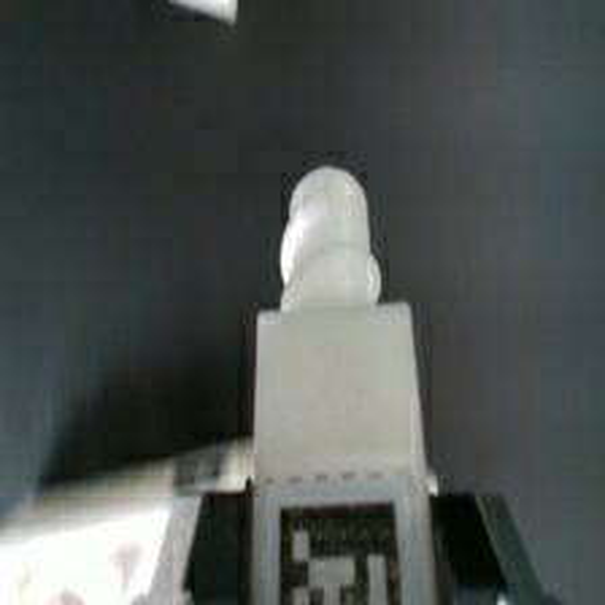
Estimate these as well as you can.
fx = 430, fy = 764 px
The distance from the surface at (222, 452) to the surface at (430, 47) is 14.6 cm.
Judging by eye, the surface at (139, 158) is 19.5 cm from the camera.
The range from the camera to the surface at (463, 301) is 20.8 cm.
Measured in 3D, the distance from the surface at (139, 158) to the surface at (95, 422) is 7.2 cm.
